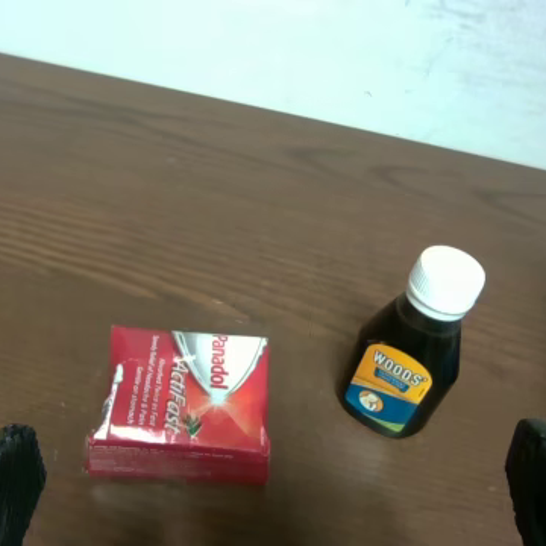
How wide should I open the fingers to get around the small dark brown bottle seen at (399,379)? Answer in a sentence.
My estimate is 4.7 cm.
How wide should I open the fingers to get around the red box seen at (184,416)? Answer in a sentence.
My estimate is 7.6 cm.
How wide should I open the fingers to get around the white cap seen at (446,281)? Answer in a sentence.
My estimate is 3.0 cm.
